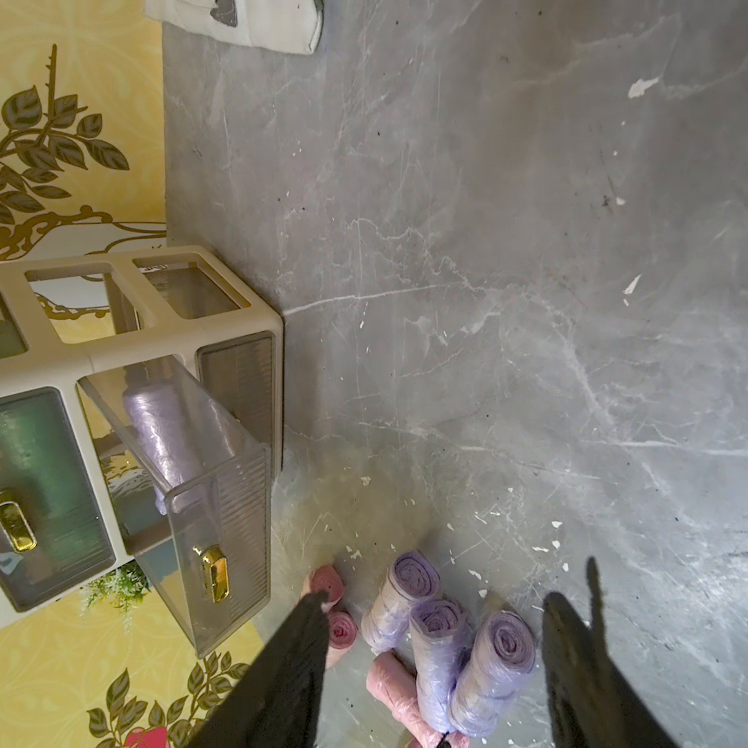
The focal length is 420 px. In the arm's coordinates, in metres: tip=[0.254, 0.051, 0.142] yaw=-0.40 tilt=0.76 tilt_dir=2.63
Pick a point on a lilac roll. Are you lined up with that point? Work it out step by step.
Lilac roll: at (492, 681)
Spot straight below the gripper: (639, 407)
Offset right in the picture ~ -0.042 m
Offset up in the picture ~ -0.180 m
Picture right, in the arm's axes = (cos(yaw), sin(yaw)) = (cos(-0.40), sin(-0.40)) = (0.921, -0.389)
Picture up, in the arm's axes = (-sin(yaw), cos(yaw)) = (0.389, 0.921)
Move = offset right * picture right + offset up * picture up = -0.042 * (0.921, -0.389) + (-0.180) * (0.389, 0.921) = (-0.109, -0.149) m
Target = tip + move = (0.254, 0.051) + (-0.109, -0.149) = (0.145, -0.098) m
Length of the move = sqrt((-0.109)**2 + (-0.149)**2) = 0.185 m
Lined up (within 0.02 m)? 0.185 >= 0.02, so no
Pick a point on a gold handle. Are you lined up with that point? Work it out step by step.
Gold handle: at (9, 518)
Spot straight below the gripper: (639, 407)
Offset right in the picture ~ -0.313 m
Offset up in the picture ~ -0.107 m
Picture right, in the arm's axes = (cos(yaw), sin(yaw)) = (cos(-0.40), sin(-0.40)) = (0.921, -0.389)
Picture up, in the arm's axes = (-sin(yaw), cos(yaw)) = (0.389, 0.921)
Move = offset right * picture right + offset up * picture up = -0.313 * (0.921, -0.389) + (-0.107) * (0.389, 0.921) = (-0.330, 0.023) m
Target = tip + move = (0.254, 0.051) + (-0.330, 0.023) = (-0.076, 0.074) m
Length of the move = sqrt((-0.330)**2 + 0.023**2) = 0.331 m
Lined up (within 0.02 m)? 0.331 >= 0.02, so no
